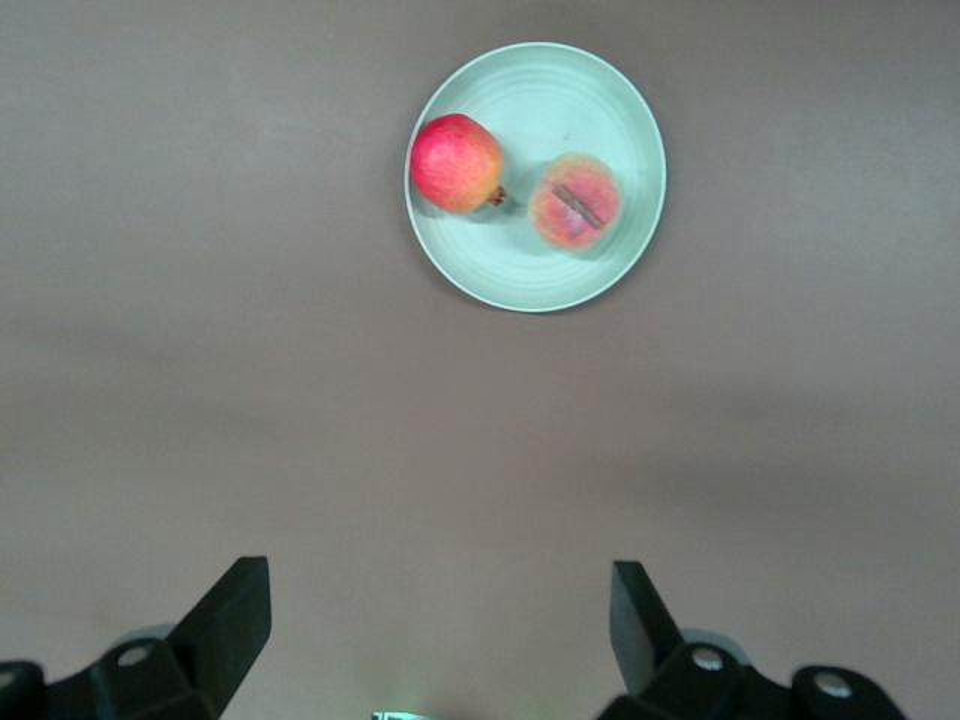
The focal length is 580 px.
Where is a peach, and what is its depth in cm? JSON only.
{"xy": [575, 201], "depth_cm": 46.4}
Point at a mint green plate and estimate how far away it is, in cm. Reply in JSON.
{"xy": [548, 98], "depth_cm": 50.7}
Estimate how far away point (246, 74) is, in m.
0.523
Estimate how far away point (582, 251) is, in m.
0.535
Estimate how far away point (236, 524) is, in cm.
63.0
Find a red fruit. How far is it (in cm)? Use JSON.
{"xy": [455, 153], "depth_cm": 45.6}
